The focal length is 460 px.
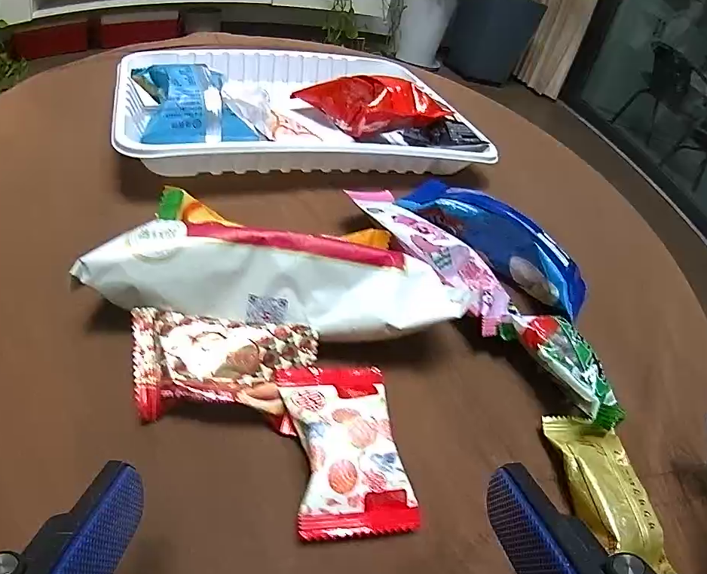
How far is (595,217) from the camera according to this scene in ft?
1.475

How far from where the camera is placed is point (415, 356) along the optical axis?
0.772ft

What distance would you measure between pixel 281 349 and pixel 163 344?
0.050 metres

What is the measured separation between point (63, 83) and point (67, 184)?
0.703 ft

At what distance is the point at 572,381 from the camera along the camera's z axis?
8.62 inches

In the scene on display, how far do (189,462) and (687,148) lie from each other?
9.403 ft

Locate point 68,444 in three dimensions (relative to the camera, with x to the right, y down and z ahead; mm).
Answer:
(-119, 63, 161)

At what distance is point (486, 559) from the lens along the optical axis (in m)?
0.170

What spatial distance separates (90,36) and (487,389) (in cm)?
215.8

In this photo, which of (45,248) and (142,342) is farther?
(45,248)

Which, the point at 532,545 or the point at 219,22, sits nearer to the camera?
the point at 532,545

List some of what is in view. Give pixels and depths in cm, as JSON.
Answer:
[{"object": "red packet", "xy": [374, 103], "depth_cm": 36.5}, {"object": "pink packet", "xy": [442, 250], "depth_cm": 26.3}, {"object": "green packet", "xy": [573, 363], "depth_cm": 22.9}, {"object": "white tray", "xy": [306, 163], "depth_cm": 32.4}, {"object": "red-and-white packet", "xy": [351, 453], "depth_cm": 17.3}, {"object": "blue packet", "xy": [182, 103], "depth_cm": 30.3}]

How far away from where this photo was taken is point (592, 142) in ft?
7.258

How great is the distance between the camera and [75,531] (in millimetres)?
70

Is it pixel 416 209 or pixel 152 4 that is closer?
pixel 416 209

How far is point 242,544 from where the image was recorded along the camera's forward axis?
0.153m

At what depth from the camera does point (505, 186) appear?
1.397 ft

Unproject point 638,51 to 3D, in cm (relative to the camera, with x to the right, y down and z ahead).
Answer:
(170.8, -144.7, 214.7)
